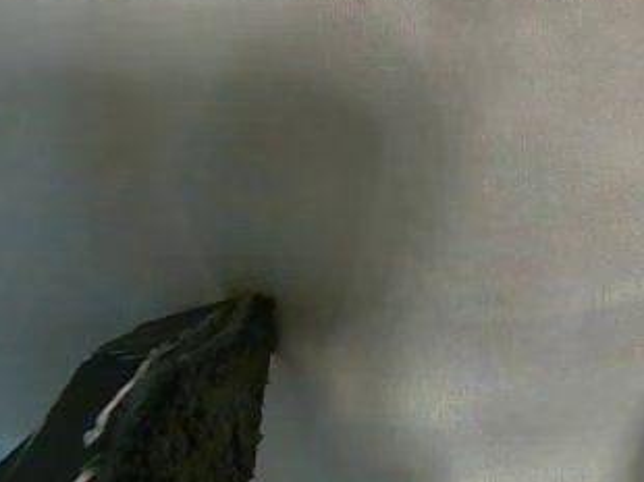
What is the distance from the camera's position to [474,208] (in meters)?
0.09

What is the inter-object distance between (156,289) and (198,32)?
3.4 centimetres

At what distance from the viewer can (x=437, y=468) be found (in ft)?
0.38

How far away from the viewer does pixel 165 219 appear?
3.96 inches

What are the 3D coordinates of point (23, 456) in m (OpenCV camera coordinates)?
(-0.024, 0.017, 0.072)

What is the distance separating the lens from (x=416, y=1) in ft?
0.26

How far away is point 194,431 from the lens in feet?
0.27

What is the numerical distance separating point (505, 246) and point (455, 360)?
19 mm

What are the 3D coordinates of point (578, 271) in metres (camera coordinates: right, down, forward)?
(0.029, 0.004, 0.092)

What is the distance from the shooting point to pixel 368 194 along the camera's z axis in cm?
9.3

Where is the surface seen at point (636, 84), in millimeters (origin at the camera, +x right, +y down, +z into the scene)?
(32, -16, 80)

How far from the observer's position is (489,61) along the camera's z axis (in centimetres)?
8.1

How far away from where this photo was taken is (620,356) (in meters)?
0.10

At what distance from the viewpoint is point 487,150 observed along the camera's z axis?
0.09 m

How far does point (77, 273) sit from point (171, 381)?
3.1cm

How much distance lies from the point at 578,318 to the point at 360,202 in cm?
2.9

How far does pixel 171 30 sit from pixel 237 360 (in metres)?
0.03
